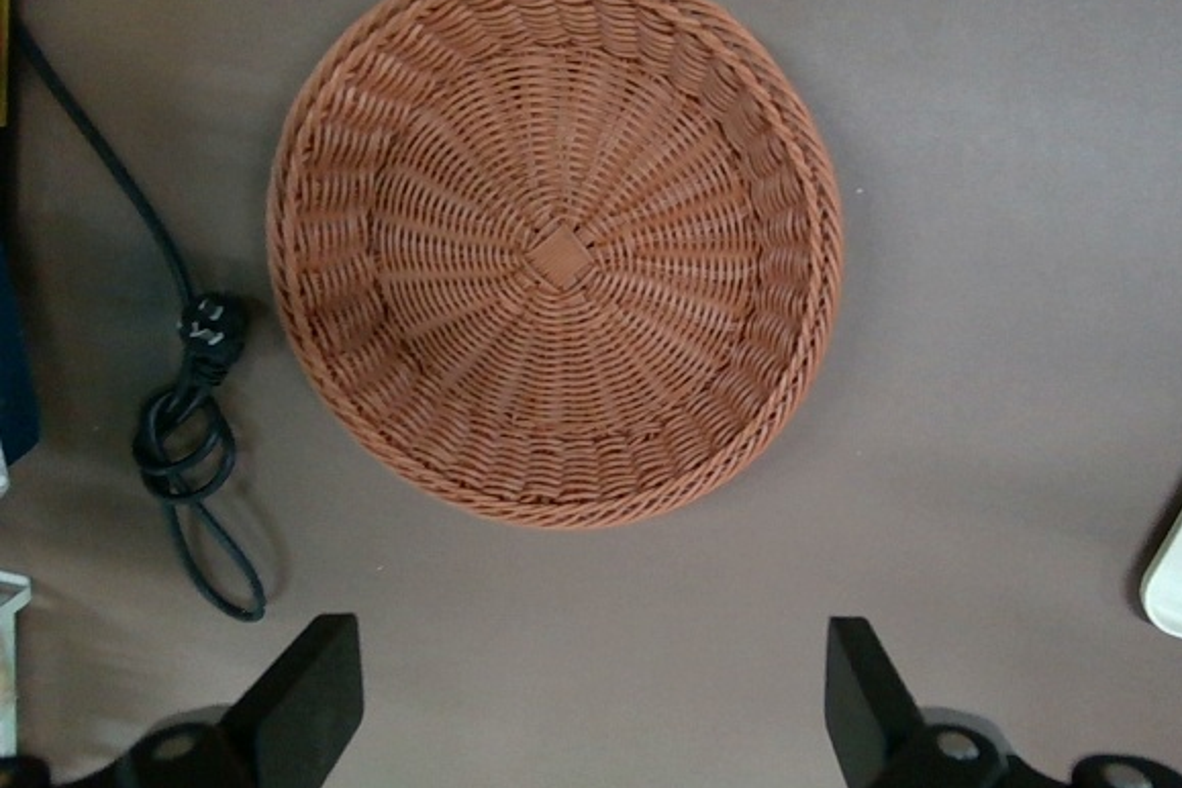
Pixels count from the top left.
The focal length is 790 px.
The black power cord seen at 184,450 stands 3.2 cm high.
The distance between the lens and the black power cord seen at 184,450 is 50.1 cm.
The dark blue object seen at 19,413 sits 46.7 cm from the camera.
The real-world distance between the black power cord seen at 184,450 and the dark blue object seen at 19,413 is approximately 8.8 cm.
